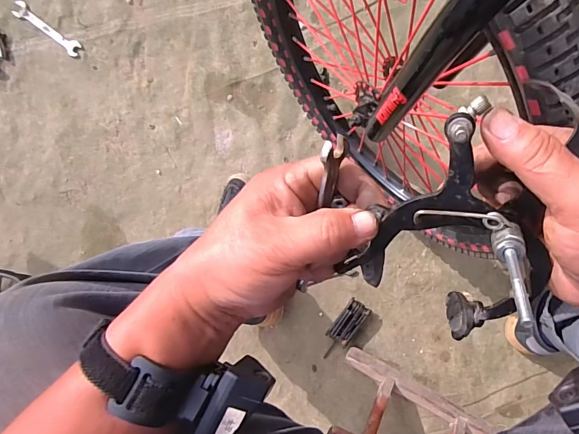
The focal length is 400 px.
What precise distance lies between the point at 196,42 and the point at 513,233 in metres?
0.737

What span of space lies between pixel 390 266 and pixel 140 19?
645mm

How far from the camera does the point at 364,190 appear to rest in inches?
9.25

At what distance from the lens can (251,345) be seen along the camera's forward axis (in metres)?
0.785

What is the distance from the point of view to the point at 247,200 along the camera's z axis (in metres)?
0.238

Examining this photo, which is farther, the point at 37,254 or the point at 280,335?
the point at 37,254

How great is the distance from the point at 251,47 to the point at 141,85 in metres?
0.217

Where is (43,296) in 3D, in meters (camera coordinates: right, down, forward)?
(-0.182, 0.063, 0.338)

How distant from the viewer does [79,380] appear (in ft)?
0.819

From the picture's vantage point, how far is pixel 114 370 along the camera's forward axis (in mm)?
246

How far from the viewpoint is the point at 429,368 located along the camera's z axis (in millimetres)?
686

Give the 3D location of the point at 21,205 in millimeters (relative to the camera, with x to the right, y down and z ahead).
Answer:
(-505, -16, 885)

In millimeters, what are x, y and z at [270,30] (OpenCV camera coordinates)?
(-19, -260, 598)

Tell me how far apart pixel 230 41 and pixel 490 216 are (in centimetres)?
69.8

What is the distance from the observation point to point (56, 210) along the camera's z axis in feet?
2.835

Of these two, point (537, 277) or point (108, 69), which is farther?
point (108, 69)

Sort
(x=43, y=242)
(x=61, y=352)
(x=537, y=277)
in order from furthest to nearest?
(x=43, y=242) > (x=61, y=352) > (x=537, y=277)

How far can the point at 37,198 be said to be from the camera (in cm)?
87.4

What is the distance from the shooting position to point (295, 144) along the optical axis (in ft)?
2.470

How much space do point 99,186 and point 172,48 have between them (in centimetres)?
29.3

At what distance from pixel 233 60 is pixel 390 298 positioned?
52.4cm

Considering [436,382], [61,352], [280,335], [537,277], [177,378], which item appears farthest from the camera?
[280,335]

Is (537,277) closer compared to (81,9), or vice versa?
(537,277)
